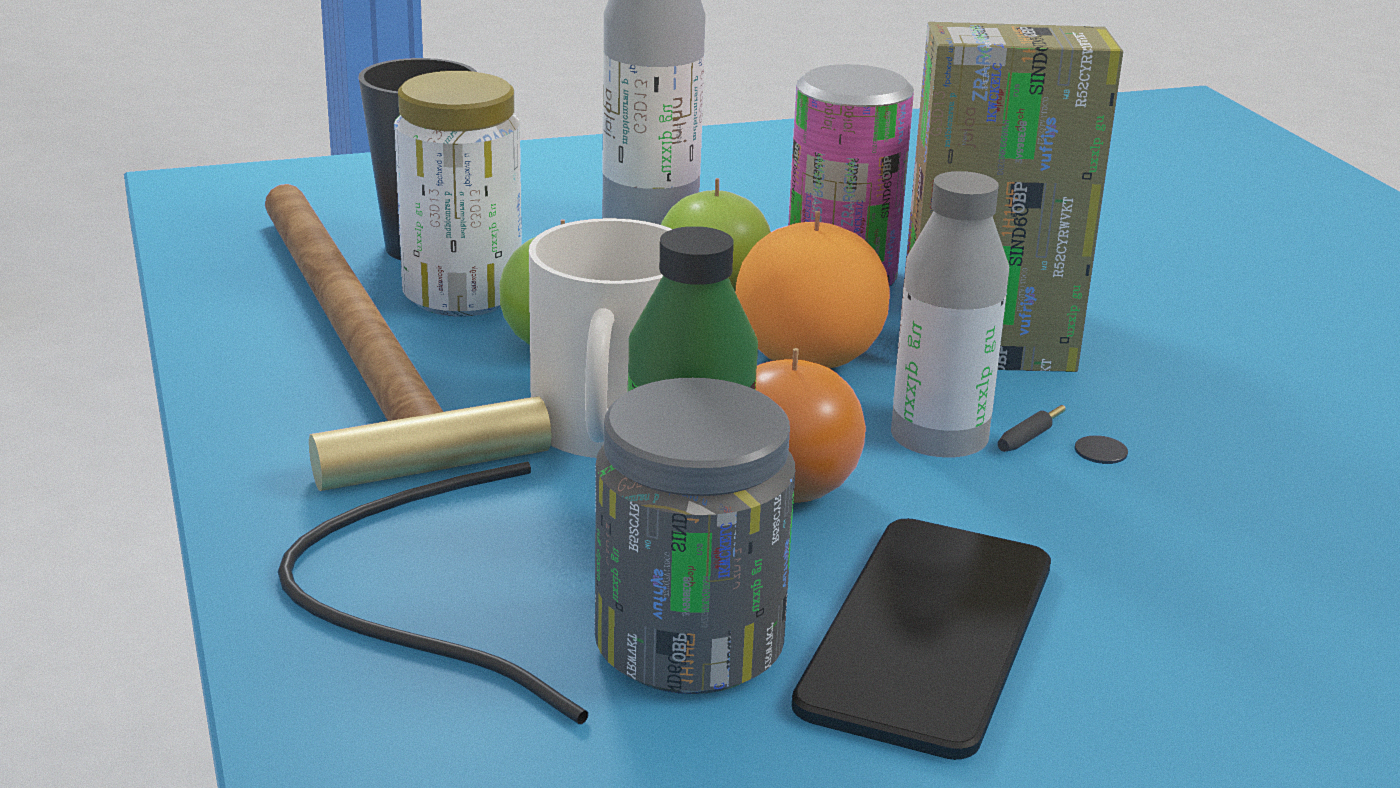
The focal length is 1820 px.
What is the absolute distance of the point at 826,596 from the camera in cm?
77.4

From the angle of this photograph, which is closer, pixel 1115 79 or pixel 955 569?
pixel 955 569

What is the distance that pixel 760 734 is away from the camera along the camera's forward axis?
689 mm

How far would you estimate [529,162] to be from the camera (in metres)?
1.234

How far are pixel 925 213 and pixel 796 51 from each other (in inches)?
138.92

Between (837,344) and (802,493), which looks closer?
(802,493)

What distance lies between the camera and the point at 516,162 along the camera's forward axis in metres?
0.990

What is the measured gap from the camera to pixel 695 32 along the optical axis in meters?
1.054

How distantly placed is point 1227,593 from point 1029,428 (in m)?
0.146

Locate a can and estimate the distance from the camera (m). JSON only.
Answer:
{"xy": [853, 154], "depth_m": 1.004}

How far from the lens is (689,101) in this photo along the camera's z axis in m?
1.071

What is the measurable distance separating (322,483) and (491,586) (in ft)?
0.353

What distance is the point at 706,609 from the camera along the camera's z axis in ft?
2.248

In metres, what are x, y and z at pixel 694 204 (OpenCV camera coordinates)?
(-0.003, -0.106, 1.015)

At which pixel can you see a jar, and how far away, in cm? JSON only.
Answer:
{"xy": [693, 534], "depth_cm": 66.9}

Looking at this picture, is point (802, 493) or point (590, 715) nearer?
point (590, 715)

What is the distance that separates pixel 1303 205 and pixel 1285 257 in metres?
0.099

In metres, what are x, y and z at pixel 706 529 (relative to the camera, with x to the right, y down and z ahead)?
(0.002, 0.050, 0.669)

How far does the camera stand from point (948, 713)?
691mm
